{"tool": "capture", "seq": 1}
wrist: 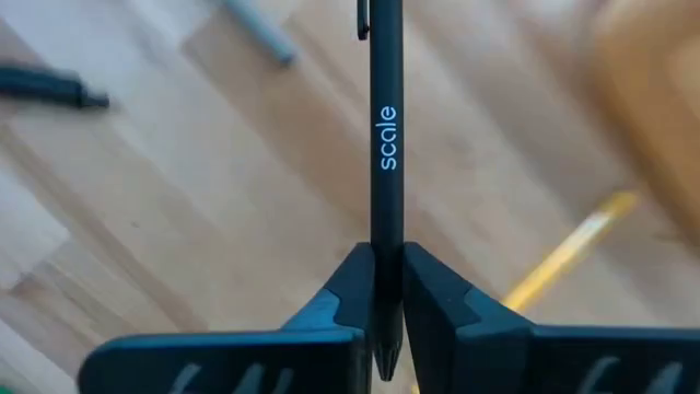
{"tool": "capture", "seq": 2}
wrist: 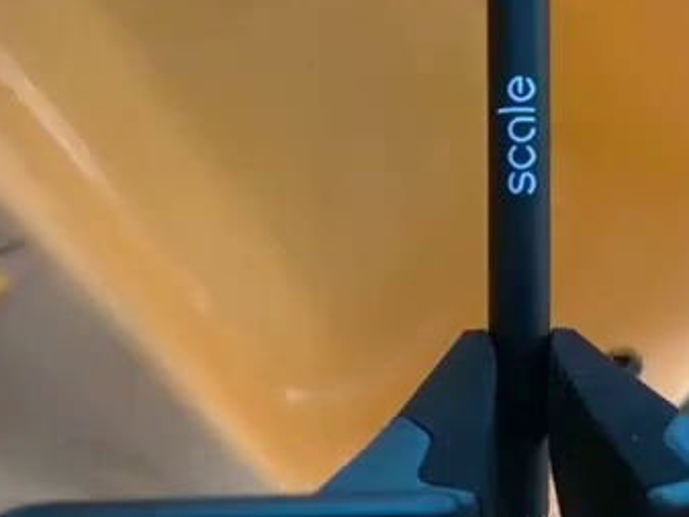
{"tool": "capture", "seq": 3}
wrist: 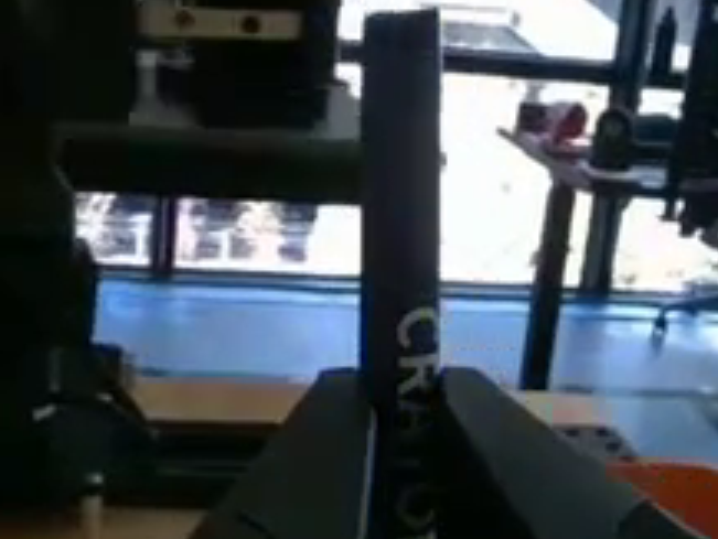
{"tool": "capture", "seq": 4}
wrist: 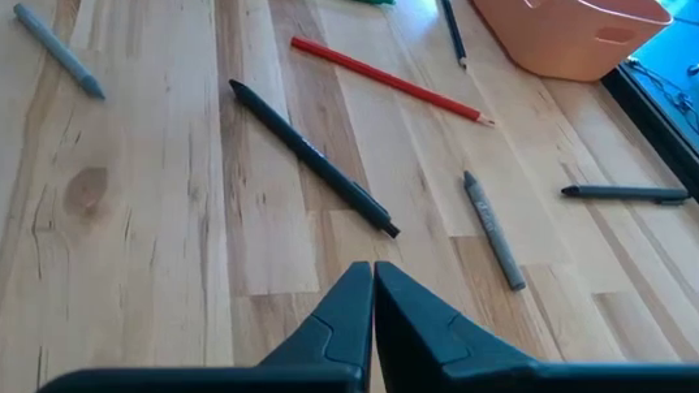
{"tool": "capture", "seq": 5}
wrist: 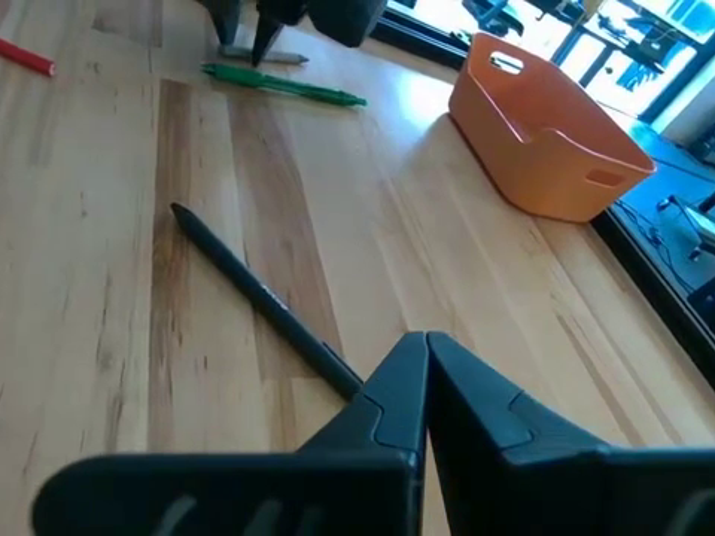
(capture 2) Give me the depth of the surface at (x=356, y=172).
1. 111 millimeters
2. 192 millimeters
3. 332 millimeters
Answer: 2
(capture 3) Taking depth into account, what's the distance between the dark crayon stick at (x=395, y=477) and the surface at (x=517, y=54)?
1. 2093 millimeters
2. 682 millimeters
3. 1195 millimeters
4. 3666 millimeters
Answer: 4
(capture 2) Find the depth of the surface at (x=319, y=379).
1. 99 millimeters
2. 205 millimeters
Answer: 2
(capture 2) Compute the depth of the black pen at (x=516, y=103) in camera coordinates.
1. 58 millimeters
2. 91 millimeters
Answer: 2
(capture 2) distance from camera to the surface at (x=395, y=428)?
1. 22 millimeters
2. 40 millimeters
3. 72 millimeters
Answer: 3
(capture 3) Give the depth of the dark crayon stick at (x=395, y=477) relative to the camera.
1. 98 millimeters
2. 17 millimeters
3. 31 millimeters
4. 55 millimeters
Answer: 1
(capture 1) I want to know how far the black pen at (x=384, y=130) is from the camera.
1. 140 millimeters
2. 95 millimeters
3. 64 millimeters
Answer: 2
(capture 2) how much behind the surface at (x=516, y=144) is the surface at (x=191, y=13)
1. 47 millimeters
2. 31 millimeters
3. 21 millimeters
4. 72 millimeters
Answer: 4
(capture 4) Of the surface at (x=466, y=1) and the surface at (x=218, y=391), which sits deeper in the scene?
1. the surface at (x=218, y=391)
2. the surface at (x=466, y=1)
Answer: 2
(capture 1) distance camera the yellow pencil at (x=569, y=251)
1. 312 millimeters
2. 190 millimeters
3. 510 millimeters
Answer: 2
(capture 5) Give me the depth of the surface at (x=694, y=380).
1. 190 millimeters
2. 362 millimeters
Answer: 2
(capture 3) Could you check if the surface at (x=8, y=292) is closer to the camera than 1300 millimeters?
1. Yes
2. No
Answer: 1
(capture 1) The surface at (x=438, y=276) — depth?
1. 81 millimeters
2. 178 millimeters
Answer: 1
